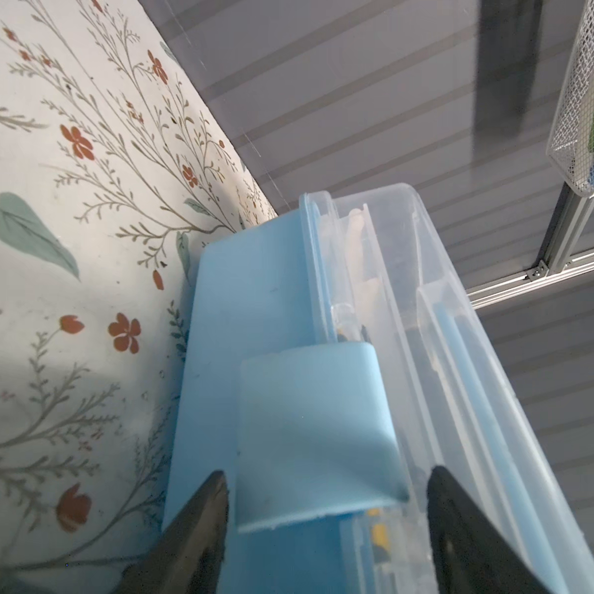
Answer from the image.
How far forward along the gripper's pointing direction does the blue latch at [314, 427] sit relative to the gripper's fingertips? Reply in plain English. About 1.2 cm along the axis.
For a straight-on approach to the blue latch at [314, 427], what lateral and vertical repositioning does the gripper need first? Reply in plain English. Go 0.3 cm left and 1.0 cm up.
